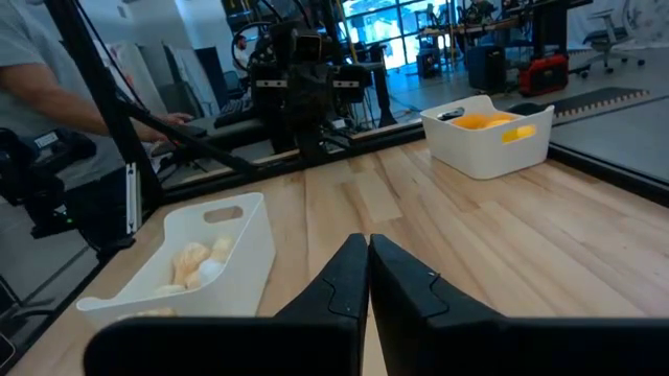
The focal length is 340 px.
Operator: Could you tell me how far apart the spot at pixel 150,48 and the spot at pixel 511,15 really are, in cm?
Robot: Approximately 474.5 cm.
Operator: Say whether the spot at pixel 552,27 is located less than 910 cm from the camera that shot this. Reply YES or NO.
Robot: YES
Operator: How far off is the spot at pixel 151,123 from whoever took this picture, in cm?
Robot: Close to 67.8 cm.
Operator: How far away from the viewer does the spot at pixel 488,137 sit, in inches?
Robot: It's 18.3 in away.
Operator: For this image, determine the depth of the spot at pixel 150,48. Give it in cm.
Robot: Close to 448.9 cm.
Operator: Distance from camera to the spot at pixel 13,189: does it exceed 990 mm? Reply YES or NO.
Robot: NO
